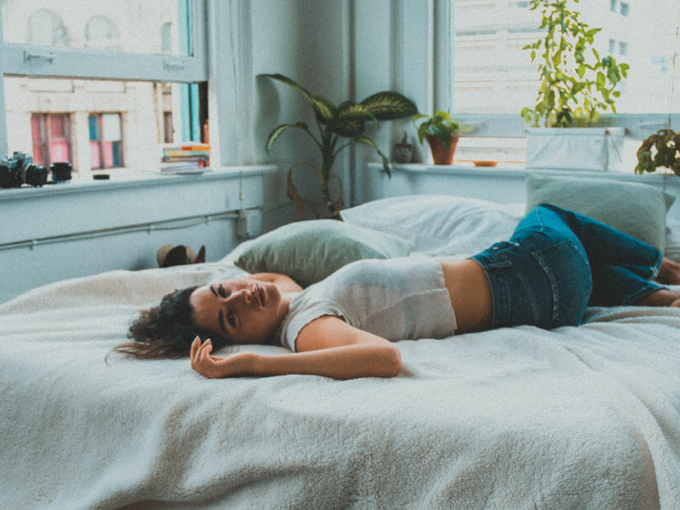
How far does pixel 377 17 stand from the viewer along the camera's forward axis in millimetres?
3745

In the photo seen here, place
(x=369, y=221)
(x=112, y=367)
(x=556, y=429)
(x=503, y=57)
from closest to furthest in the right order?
(x=556, y=429) < (x=112, y=367) < (x=369, y=221) < (x=503, y=57)

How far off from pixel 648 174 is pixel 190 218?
2.01m

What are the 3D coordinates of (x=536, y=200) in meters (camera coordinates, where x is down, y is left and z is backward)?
(-0.20, -0.72, -2.60)

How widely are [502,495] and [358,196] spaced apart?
2.90m

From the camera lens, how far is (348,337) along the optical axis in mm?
1543

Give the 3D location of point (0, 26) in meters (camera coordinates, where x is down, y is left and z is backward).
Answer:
(-0.81, 1.21, -2.58)

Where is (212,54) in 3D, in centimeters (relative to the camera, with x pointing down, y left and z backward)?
(-95, 60, -343)

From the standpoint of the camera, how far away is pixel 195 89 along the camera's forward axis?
11.5 ft

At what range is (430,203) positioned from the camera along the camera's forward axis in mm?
2955

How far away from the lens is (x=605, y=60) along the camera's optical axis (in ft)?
10.0

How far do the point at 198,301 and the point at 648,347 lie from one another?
3.51 ft

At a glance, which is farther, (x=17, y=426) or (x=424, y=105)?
(x=424, y=105)

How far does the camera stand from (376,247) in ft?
8.07

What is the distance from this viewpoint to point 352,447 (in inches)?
49.4

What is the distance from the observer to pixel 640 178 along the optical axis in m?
2.95

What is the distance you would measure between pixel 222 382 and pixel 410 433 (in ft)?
1.44

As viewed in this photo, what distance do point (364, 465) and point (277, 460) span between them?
16 cm

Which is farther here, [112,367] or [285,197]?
[285,197]

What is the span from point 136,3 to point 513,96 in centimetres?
180

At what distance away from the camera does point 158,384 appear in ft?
4.95

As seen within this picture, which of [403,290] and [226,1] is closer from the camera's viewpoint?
[403,290]

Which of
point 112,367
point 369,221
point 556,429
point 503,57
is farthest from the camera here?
point 503,57
